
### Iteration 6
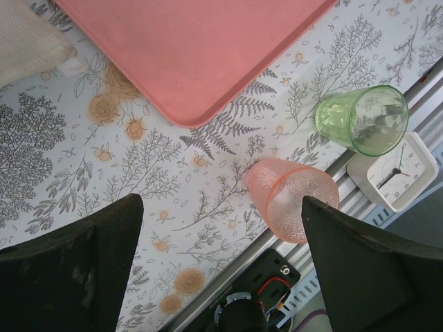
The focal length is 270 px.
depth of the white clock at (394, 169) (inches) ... 14
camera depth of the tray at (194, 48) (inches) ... 12
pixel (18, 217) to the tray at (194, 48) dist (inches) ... 11

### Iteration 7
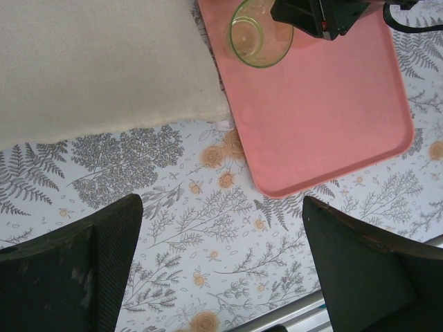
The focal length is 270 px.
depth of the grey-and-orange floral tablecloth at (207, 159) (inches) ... 15
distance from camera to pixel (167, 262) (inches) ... 15
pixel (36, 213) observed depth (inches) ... 14
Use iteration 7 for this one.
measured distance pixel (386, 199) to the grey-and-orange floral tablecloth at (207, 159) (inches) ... 12
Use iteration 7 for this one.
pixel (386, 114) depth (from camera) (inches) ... 16
